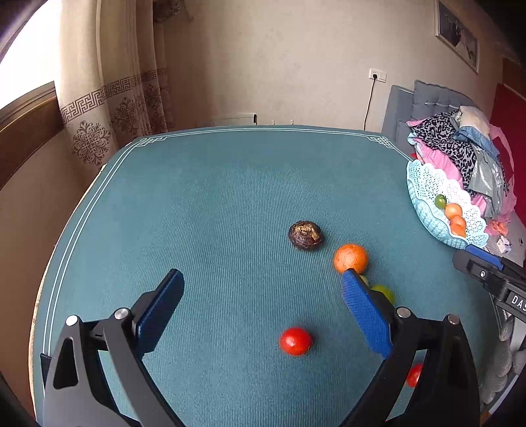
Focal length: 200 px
Query: If the robot picked up the dark brown fruit seen at (305, 235), would it need to carry it left or right to reach the pale blue lattice basket seen at (426, 181)?
Result: Right.
Query: With the gripper camera view in mind, would the dark brown fruit seen at (305, 235) be narrower than 2 cm?
Result: No.
Query: Would you say the orange fruit seen at (349, 255) is closer to the viewer than the pale blue lattice basket seen at (426, 181), or farther from the viewer?
Result: Closer.
Query: Picture-wise, does getting the pale blue lattice basket seen at (426, 181) to the orange fruit seen at (349, 255) require moving it down or up?
Result: Down.
Query: what's the camera-frame offset from the dark brown fruit seen at (305, 235) to the orange fruit seen at (349, 255) (left/right, up/down, forward/back)?
Result: 4 cm to the right, 2 cm down and 3 cm back.
